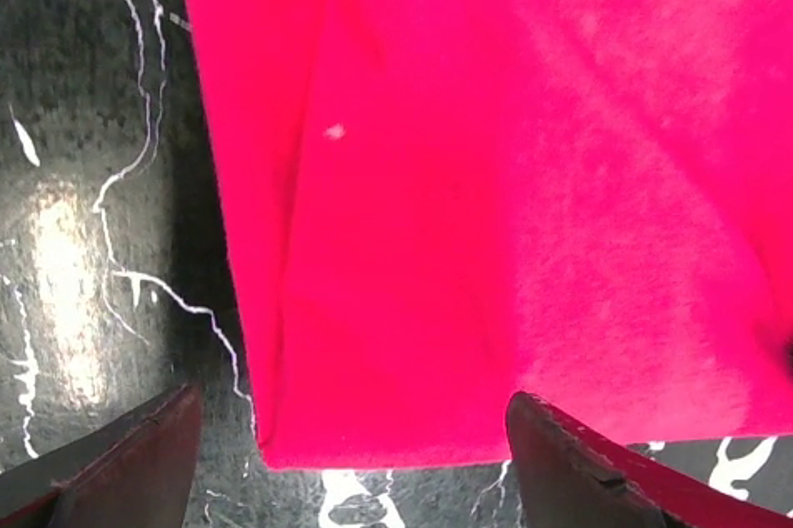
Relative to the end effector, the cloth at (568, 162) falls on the right.
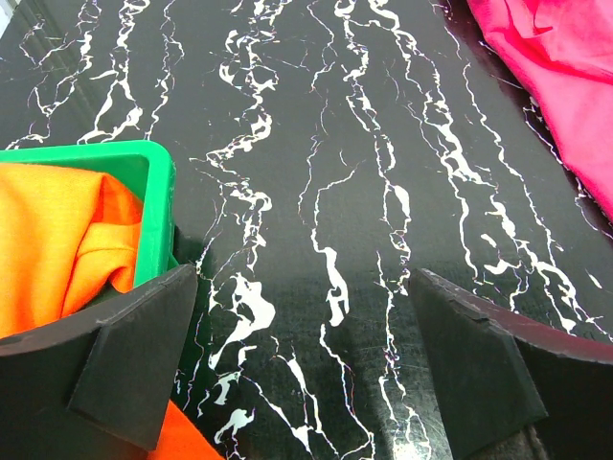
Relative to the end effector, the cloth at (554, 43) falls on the right.
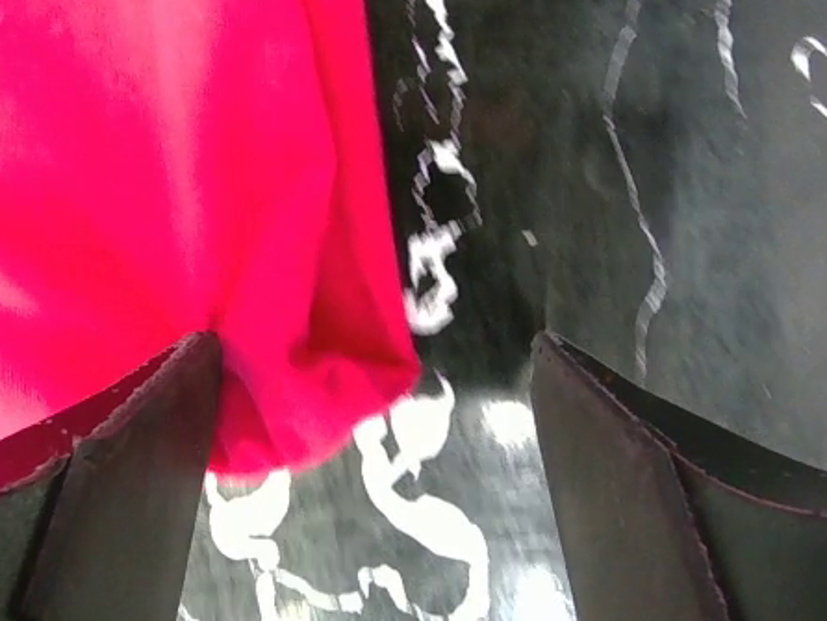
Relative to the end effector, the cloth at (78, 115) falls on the left.
